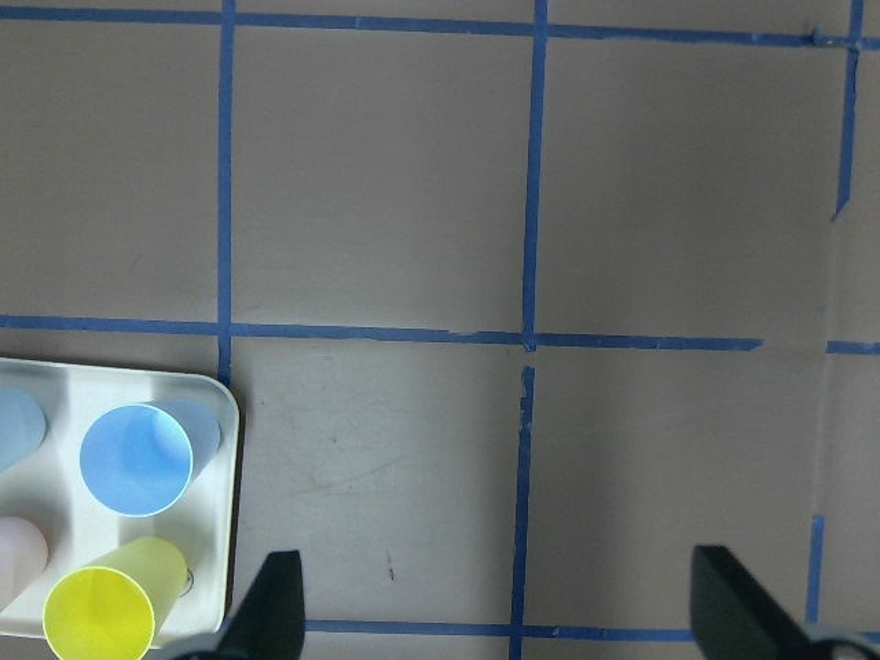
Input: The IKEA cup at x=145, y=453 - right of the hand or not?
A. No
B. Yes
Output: A.
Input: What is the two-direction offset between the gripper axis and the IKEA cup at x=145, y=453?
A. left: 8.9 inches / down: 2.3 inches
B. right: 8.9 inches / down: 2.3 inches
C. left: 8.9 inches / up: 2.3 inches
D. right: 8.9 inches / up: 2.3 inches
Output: A.
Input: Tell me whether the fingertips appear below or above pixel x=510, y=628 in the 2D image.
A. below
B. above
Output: B.
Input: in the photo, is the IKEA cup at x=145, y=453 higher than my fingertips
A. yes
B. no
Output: A.
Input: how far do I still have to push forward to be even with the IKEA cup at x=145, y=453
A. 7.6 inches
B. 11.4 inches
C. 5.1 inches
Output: B.
